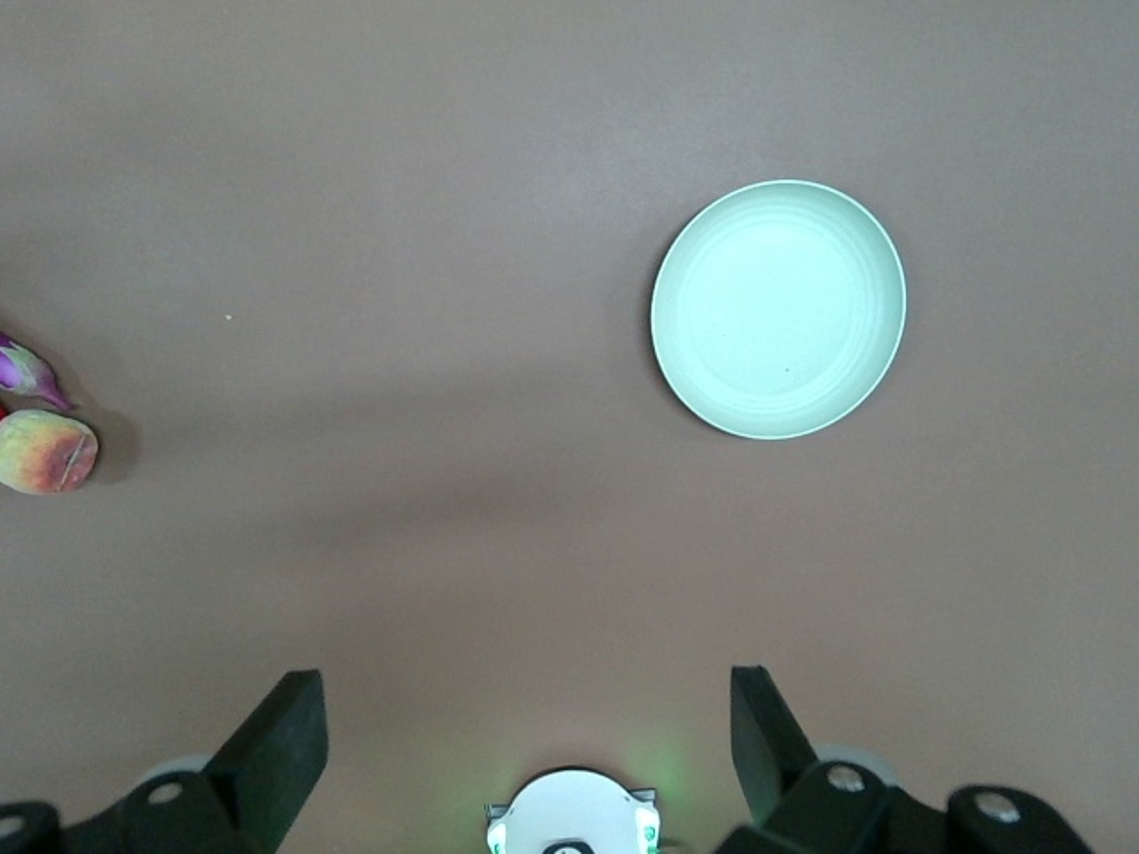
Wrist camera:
Along the viewing direction, how far away is the pale green plate, in centimetres? -> 61.1 cm.
how wide would u say the pale green plate is
Use centimetres. -> 22.2 cm.
